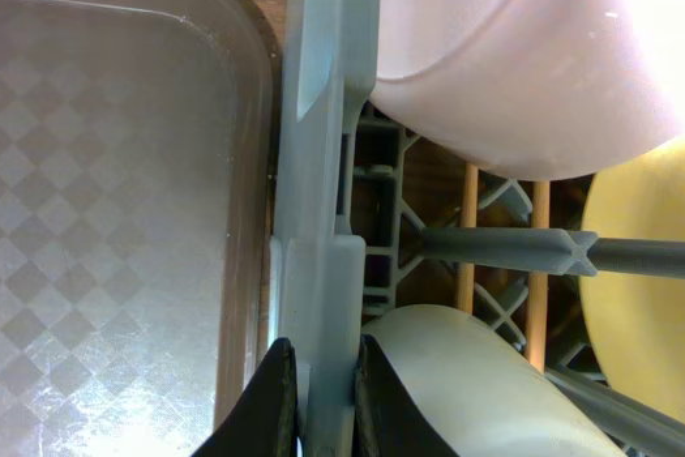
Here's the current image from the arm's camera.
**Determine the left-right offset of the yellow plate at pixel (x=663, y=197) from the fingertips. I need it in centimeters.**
right by 13.9

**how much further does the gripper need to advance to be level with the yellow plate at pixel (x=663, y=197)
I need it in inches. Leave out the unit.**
3.4

